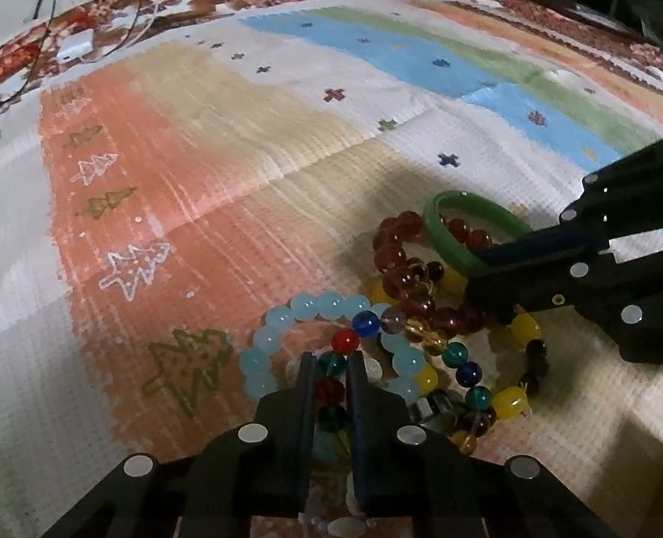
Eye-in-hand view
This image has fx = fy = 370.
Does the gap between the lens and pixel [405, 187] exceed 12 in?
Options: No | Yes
No
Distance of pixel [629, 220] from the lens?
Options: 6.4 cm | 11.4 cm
11.4 cm
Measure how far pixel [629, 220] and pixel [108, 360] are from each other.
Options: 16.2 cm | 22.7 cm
22.7 cm
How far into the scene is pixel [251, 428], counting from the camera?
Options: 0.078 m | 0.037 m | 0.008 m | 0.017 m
0.078 m
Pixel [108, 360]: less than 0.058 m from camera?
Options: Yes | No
No
